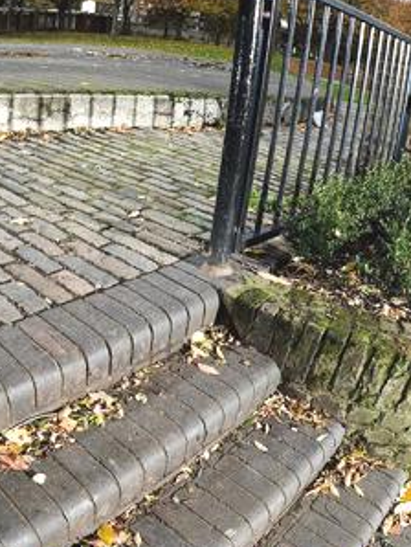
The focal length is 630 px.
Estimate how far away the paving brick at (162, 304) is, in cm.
318.8
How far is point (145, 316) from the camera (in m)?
3.09
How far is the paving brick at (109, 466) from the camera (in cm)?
252.0
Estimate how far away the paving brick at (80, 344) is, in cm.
281.1
